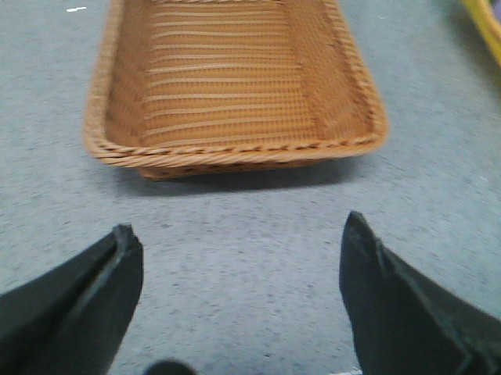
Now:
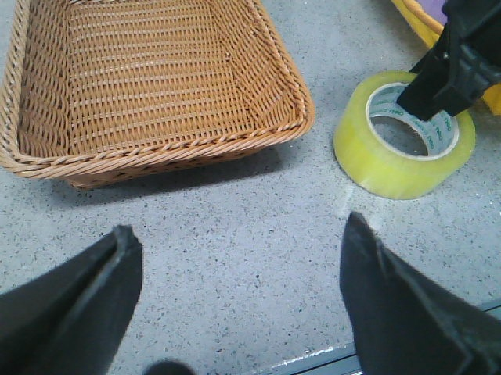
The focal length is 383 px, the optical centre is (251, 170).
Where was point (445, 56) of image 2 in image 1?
out of view
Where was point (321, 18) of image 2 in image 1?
[395, 33]
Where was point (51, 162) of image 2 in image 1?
[132, 152]
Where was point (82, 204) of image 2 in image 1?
[148, 194]
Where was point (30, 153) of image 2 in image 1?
[114, 141]
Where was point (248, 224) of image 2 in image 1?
[305, 233]
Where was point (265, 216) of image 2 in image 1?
[323, 227]
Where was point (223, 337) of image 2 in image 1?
[272, 342]
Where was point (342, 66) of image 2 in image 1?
[413, 84]
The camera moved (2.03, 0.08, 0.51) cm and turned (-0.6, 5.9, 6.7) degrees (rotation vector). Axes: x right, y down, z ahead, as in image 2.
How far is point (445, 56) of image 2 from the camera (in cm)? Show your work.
Match in image 1: out of view, so can't triangulate
Depth by eye ~ 28.8 cm
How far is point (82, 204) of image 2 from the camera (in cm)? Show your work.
Match in image 1: (148, 194)
Lens distortion: small
With the camera's turn undone = (148, 194) rotated by (0.6, -5.9, -6.7) degrees = (108, 205)
Shift in x = 108 - 82 = 26 px
Pixels from centre = 108 - 251 = -143 px
Depth = (focal length * move right - pixels from centre * move ahead) / shift = (383 * 2.03 - (-143) * 0.51) / 26 = (777.49 - (-72.93)) / 26 = 850.42 / 26 = 32.7 cm
